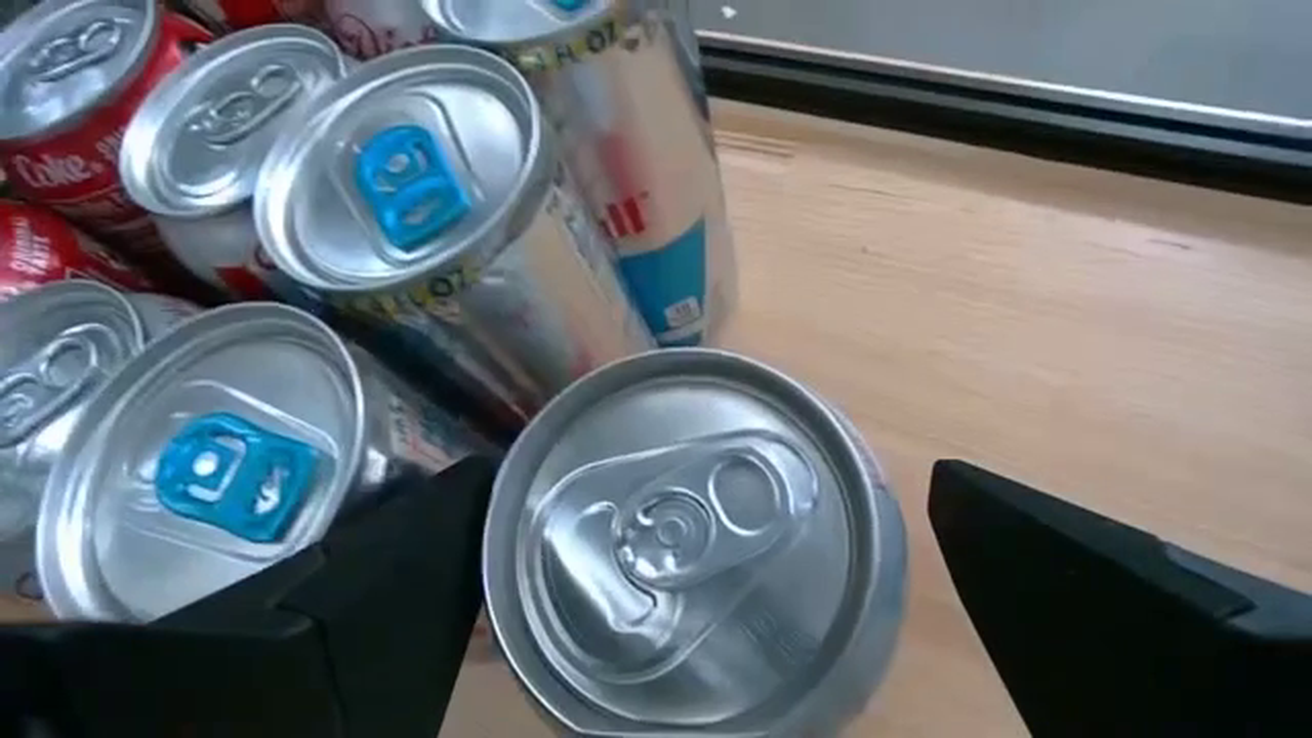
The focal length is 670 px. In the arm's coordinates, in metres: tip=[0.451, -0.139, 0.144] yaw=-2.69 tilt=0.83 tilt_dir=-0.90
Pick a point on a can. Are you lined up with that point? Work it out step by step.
Can: pixel (687, 544)
Where the gripper would land if lowered vertically: (732, 481)
Gap right in the picture ≈ -0.004 m
Gap up in the picture ≈ -0.013 m
Picture right, in the arm's axes = (cos(yaw), sin(yaw)) = (cos(-2.69), sin(-2.69)) = (-0.900, -0.436)
Picture up, in the arm's axes = (-sin(yaw), cos(yaw)) = (0.436, -0.900)
Move = gap right × picture right + gap up × picture up = -0.004 × (-0.900, -0.436) + (-0.013) × (0.436, -0.900) = (-0.002, 0.013) m
Target = tip + move = (0.451, -0.139) + (-0.002, 0.013) = (0.449, -0.126) m
Distance to move = √((-0.002)² + 0.013²) = 0.013 m
Lined up (within 0.02 m)? 0.013 < 0.02, so yes
